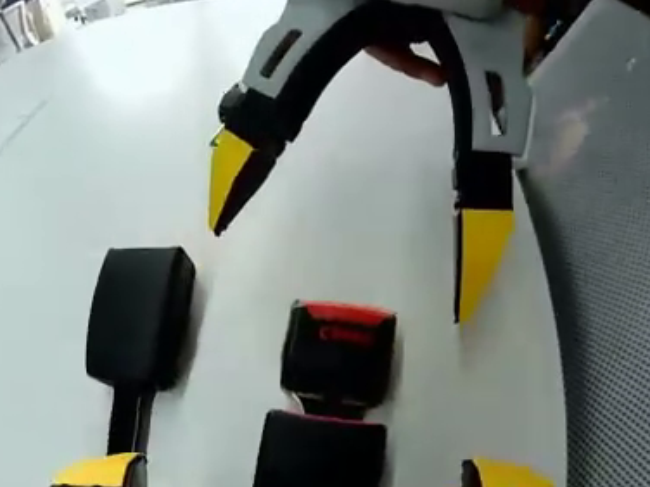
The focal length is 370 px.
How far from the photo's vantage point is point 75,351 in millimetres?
172

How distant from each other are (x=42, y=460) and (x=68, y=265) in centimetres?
13.3

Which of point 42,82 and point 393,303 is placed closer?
point 393,303

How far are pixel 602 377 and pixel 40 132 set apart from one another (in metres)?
0.566

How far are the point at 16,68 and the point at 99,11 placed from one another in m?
3.215

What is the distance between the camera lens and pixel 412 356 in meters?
0.180

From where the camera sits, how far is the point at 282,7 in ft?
1.759

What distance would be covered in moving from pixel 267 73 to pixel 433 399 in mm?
176

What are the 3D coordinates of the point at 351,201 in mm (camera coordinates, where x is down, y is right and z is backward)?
(-28, 18, -244)

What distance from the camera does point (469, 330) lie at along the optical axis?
189 mm

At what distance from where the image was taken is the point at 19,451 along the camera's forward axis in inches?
5.13

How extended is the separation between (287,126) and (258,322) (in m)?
0.101

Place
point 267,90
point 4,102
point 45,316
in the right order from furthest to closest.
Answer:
1. point 4,102
2. point 45,316
3. point 267,90

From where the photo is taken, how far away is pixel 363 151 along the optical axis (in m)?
0.277

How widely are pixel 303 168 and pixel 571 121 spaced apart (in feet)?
0.736

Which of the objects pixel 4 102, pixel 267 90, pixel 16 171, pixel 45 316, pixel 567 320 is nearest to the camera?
pixel 267 90

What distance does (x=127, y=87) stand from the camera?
364 millimetres

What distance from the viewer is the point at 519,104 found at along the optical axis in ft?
0.415

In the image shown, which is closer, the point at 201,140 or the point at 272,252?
the point at 272,252

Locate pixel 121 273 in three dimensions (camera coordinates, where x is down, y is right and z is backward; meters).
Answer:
(0.014, -0.107, -0.172)

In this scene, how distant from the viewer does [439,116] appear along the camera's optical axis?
31.7 cm

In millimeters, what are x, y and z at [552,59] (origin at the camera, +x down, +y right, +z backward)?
(-175, 211, -261)
